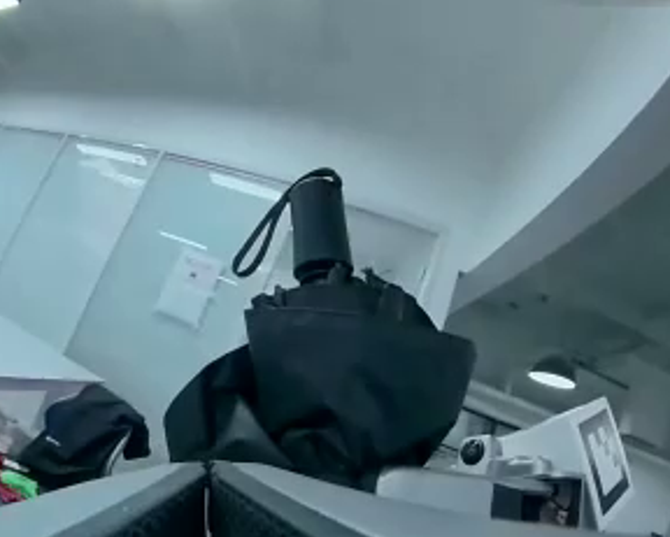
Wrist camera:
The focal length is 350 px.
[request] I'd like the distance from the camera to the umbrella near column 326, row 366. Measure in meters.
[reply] 0.152 meters
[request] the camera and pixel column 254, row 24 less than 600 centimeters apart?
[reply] yes
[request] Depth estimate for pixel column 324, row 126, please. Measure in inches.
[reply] 112.0 inches
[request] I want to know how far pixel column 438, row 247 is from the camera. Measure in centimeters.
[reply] 254.3 centimeters
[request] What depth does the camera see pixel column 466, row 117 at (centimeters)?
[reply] 290.0 centimeters
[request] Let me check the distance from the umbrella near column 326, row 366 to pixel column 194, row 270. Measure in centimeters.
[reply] 240.6 centimeters
